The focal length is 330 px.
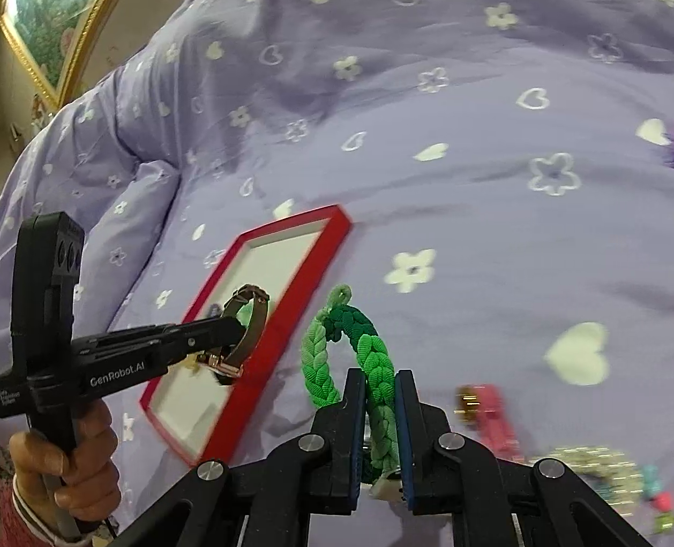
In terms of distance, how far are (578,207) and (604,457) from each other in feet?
0.580

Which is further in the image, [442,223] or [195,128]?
[195,128]

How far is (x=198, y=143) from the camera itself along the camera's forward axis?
0.680m

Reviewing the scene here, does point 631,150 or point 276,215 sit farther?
point 276,215

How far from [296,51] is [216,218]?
341mm

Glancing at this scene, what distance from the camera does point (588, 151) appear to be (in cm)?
20.2

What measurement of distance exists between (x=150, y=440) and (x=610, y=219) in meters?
0.497

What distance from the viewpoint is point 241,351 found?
218 millimetres

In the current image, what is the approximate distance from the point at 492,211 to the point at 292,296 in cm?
18.5

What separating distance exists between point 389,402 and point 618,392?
4.97 inches

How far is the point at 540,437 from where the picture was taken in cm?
12.9

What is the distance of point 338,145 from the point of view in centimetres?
45.6

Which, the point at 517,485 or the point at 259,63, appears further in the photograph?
the point at 259,63

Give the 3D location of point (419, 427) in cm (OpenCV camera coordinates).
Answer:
(2.1, 4.1, 7.8)

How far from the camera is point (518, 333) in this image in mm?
173

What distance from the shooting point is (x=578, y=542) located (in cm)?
3.3

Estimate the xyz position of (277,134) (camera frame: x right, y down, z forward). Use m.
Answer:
(-0.111, -0.249, 0.549)

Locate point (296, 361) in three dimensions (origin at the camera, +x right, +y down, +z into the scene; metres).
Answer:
(-0.035, 0.072, 0.265)

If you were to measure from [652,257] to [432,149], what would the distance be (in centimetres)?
25.1

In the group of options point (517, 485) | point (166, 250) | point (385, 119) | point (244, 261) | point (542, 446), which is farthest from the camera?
point (166, 250)

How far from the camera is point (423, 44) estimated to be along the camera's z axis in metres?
0.379

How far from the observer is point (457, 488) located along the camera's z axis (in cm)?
5.7

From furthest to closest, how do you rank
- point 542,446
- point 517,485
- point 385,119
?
point 385,119 > point 542,446 > point 517,485
